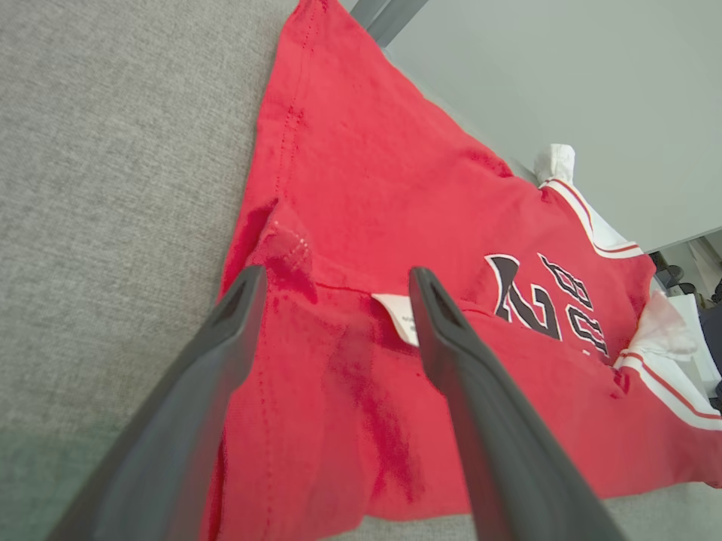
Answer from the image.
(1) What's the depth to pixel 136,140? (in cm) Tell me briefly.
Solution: Looking through the camera, pixel 136,140 is about 11.2 centimeters away.
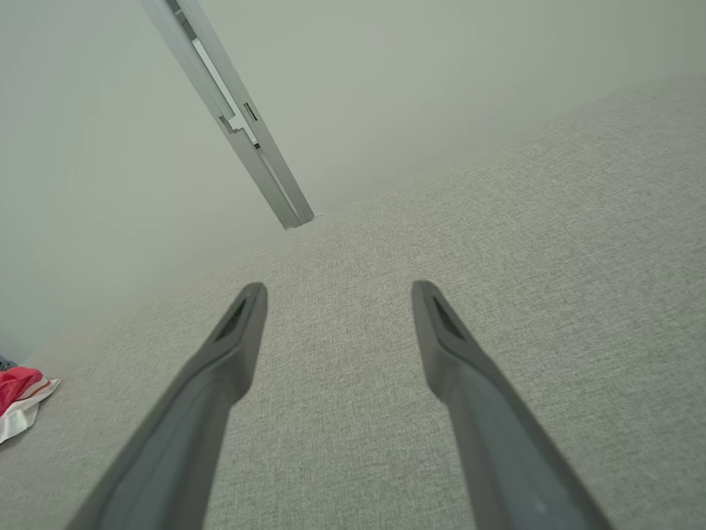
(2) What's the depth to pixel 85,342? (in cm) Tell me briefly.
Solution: Looking through the camera, pixel 85,342 is about 46.2 centimeters away.
